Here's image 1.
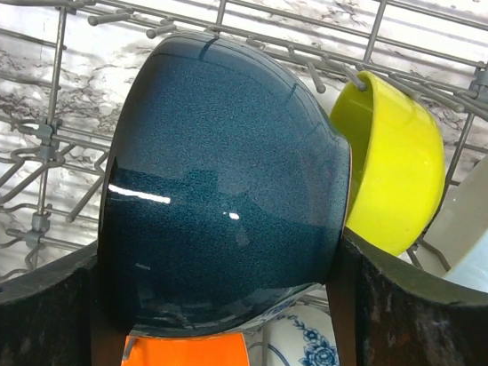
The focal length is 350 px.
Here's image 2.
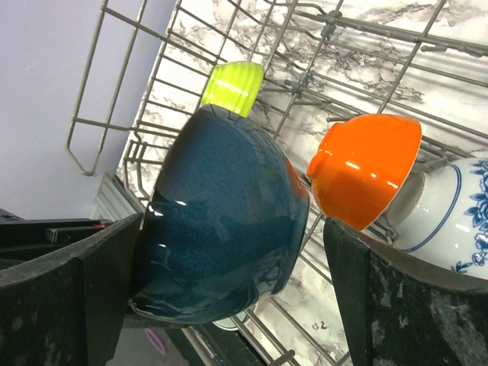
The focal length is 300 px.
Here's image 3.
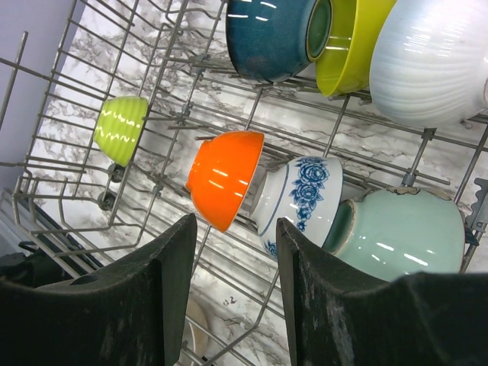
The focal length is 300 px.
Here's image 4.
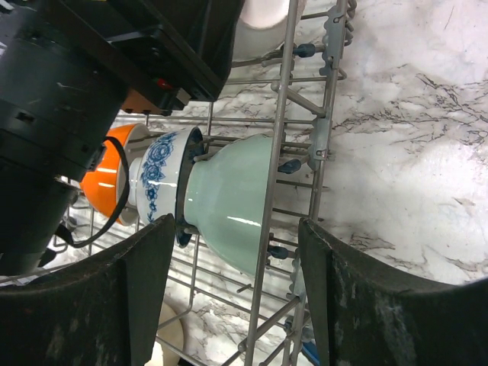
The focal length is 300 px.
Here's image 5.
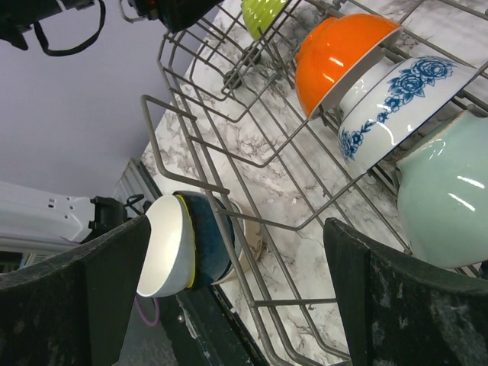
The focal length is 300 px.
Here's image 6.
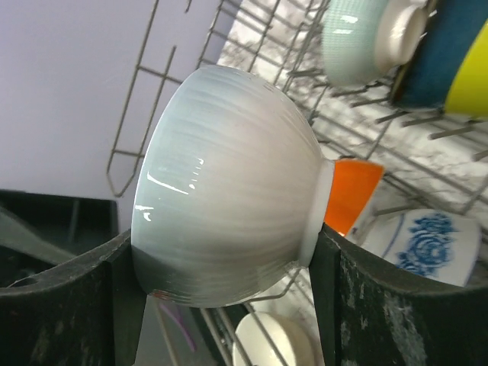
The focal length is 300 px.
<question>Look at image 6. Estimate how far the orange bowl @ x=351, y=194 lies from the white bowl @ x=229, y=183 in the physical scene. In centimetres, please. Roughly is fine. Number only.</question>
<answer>17</answer>
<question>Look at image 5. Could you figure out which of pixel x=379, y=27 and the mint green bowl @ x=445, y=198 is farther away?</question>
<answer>pixel x=379, y=27</answer>
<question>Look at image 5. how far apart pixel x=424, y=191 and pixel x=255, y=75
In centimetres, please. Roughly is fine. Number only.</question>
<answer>42</answer>
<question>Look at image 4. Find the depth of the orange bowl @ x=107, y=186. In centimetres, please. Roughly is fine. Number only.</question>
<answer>29</answer>
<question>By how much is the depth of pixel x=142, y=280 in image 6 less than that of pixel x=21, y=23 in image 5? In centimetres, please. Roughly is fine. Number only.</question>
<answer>13</answer>
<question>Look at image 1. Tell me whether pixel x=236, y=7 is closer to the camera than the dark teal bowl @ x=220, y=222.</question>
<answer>No</answer>
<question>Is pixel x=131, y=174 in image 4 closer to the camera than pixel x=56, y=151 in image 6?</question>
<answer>Yes</answer>
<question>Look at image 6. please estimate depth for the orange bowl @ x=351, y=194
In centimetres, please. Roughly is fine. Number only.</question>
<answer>25</answer>
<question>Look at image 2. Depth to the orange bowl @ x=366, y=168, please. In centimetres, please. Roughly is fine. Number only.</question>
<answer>23</answer>
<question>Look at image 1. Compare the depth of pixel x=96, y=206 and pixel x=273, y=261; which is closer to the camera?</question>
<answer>pixel x=273, y=261</answer>
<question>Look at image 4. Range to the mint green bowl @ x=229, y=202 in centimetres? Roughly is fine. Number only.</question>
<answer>21</answer>
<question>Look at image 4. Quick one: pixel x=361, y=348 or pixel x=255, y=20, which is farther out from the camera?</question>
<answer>pixel x=255, y=20</answer>
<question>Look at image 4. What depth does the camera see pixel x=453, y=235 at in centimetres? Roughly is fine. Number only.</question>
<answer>25</answer>
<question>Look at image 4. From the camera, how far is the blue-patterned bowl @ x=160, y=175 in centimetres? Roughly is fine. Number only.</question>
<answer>24</answer>
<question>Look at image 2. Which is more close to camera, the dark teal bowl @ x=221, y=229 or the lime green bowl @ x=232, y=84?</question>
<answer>dark teal bowl</answer>
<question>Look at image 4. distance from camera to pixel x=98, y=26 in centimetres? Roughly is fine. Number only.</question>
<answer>14</answer>
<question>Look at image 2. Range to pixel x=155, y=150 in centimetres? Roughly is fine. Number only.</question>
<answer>64</answer>
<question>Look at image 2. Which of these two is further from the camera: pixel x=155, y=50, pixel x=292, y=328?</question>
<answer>pixel x=155, y=50</answer>
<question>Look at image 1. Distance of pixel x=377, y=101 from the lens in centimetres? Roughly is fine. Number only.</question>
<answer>16</answer>
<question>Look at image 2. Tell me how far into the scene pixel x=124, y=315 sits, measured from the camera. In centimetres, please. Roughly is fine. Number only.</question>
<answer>12</answer>
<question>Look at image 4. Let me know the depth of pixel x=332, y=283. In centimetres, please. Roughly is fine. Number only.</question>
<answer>9</answer>
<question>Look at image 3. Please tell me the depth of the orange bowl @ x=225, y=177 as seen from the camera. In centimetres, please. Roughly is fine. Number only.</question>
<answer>28</answer>
